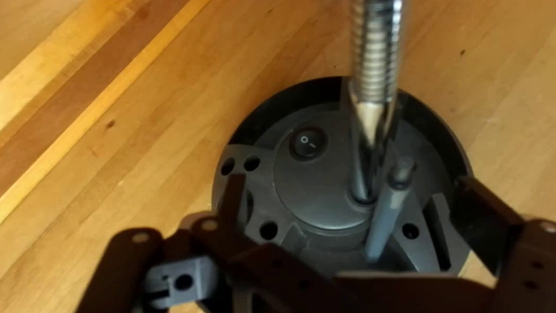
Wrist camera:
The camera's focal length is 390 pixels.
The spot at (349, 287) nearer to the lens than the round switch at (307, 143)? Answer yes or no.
yes
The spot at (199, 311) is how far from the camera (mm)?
approx. 278 mm
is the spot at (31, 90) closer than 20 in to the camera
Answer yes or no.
yes
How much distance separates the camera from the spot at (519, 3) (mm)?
approx. 323 mm
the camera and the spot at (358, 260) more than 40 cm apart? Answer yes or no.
no
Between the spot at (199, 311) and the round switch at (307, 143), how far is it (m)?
approx. 0.157 m
